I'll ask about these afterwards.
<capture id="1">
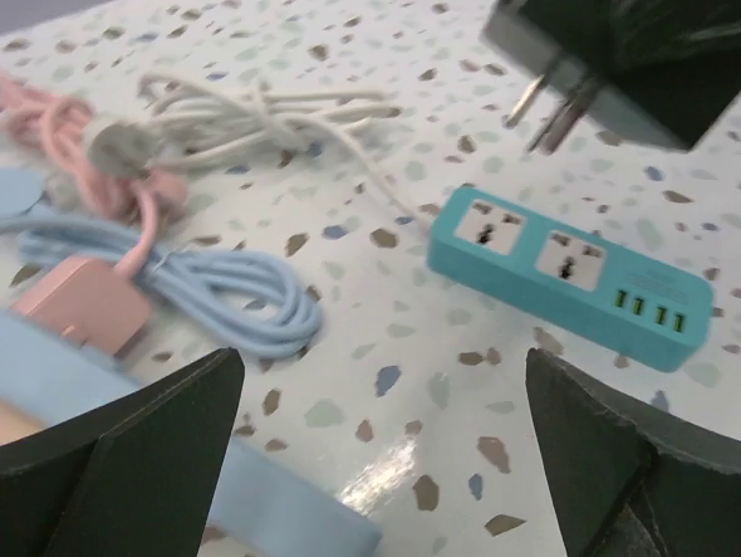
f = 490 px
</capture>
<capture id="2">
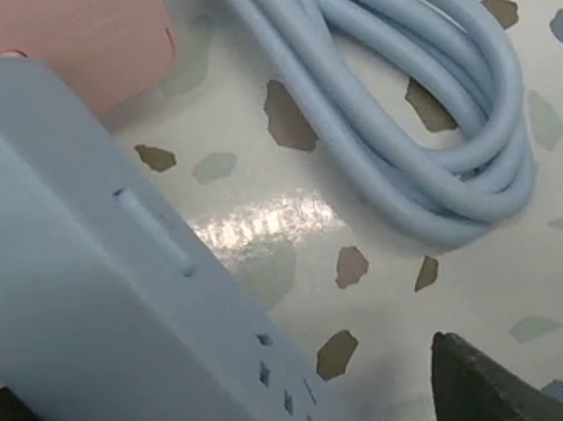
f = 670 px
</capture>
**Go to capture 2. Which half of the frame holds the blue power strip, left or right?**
left

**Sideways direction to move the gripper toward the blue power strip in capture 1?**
right

